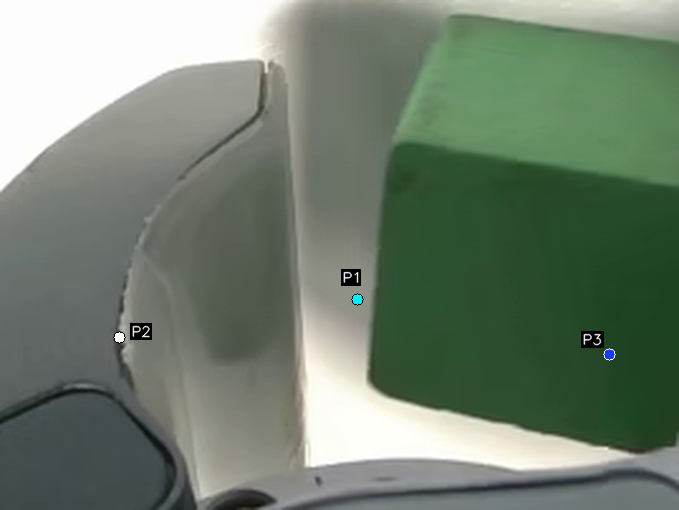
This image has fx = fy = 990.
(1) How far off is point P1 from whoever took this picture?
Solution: 17.5 cm
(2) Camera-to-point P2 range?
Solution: 7.8 cm
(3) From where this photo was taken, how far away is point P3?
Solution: 11.6 cm
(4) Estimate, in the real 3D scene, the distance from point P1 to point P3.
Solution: 6.6 cm
